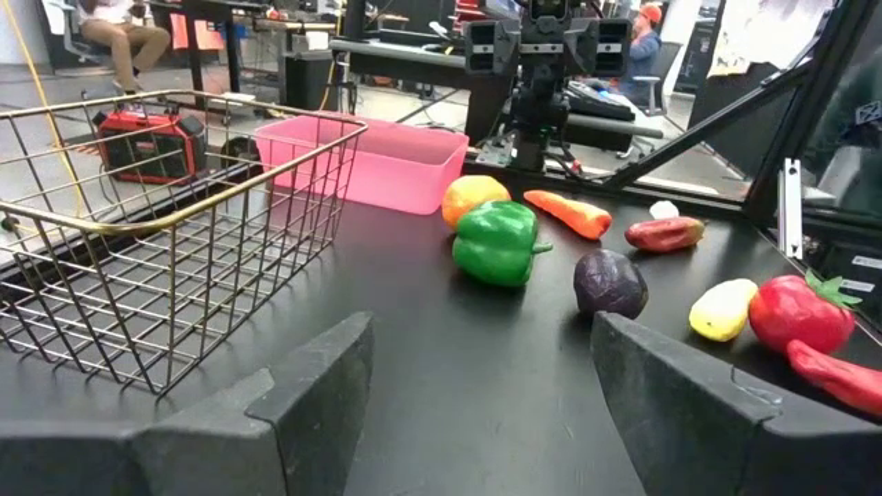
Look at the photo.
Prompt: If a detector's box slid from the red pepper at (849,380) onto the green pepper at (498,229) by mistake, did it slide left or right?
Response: left

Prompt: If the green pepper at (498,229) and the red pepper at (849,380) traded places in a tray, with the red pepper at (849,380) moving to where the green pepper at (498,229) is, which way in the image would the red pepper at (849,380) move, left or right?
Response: left

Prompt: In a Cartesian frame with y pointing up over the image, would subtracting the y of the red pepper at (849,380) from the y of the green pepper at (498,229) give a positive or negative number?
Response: positive

